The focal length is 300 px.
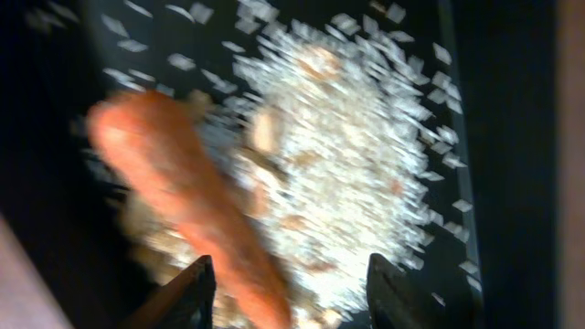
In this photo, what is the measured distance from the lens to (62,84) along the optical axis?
0.119m

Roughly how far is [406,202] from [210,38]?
11.5 cm

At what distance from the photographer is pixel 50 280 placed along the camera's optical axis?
104mm

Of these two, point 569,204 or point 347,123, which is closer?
point 347,123

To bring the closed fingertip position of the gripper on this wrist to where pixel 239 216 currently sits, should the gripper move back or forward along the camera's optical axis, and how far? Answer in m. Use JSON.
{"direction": "forward", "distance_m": 0.028}

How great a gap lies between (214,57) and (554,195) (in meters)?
0.184

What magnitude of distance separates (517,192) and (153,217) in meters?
0.180

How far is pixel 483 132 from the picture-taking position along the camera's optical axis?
0.142 meters

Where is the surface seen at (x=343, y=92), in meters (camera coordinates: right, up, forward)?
(0.021, 0.031, 0.127)

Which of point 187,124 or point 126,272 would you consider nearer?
point 187,124

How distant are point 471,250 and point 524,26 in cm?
11.1

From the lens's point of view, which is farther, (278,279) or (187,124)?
(278,279)

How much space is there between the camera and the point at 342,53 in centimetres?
12.4

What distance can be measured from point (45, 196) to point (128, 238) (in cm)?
3.7

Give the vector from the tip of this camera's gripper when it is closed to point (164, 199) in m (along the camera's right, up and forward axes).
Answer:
(-0.044, 0.022, 0.007)

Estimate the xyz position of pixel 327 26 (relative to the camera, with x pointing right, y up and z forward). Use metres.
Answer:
(0.014, 0.057, 0.122)

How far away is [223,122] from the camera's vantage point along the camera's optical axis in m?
0.125

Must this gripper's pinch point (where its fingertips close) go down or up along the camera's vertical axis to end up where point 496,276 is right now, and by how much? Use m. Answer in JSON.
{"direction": "down", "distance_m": 0.029}

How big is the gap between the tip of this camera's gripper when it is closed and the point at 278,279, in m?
0.045

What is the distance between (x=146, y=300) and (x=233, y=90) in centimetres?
10.6

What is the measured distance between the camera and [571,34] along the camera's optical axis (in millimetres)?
137

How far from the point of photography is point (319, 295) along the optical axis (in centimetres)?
15.4

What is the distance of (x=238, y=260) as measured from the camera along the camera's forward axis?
4.71 inches

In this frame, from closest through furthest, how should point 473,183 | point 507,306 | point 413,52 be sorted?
1. point 413,52
2. point 473,183
3. point 507,306

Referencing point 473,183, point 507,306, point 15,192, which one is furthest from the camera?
point 507,306

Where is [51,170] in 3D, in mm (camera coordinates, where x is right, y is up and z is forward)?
(-97, -2, 118)

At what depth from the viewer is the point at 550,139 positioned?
14.7 cm
